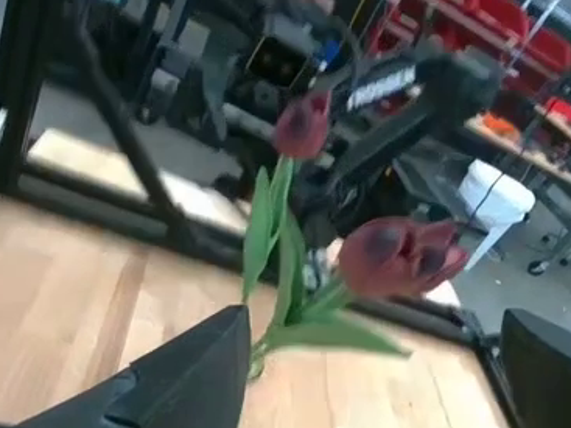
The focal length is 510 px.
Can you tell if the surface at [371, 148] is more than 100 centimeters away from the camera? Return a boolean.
False
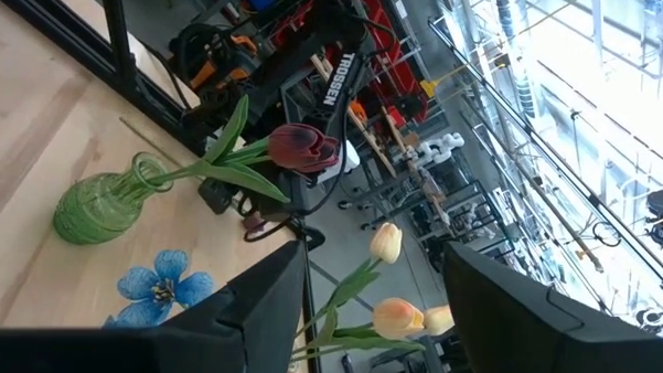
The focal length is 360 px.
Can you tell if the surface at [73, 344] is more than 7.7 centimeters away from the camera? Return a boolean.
False
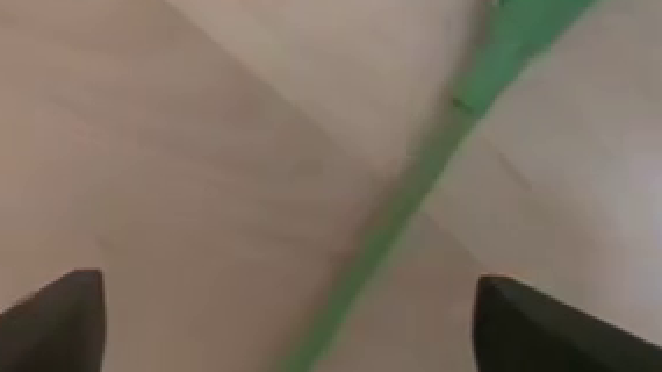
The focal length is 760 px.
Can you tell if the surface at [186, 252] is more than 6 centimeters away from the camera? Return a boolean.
True
